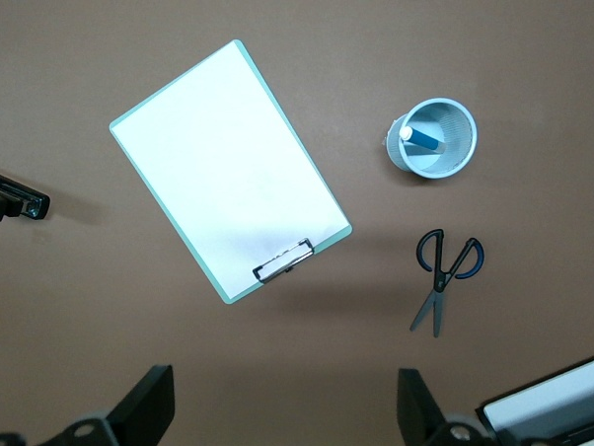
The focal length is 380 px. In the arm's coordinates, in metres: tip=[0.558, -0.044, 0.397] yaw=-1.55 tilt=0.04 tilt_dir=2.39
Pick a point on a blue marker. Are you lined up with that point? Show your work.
Blue marker: at (422, 138)
Going straight down, the gripper lands at: (311, 240)
Offset right in the image: about 0.136 m
Offset up in the image: about 0.134 m
Image right, in the arm's axes = (cos(yaw), sin(yaw)) = (cos(-1.55), sin(-1.55)) = (0.021, -1.000)
Image up, in the arm's axes = (-sin(yaw), cos(yaw)) = (1.000, 0.021)
Move = offset right * image right + offset up * image up = 0.136 * (0.021, -1.000) + 0.134 * (1.000, 0.021) = (0.137, -0.133) m
Target = tip + move = (0.558, -0.044) + (0.137, -0.133) = (0.695, -0.177) m
Length of the move = sqrt(0.137^2 + (-0.133)^2) = 0.191 m
Lined up (within 0.02 m)? 0.191 >= 0.02, so no
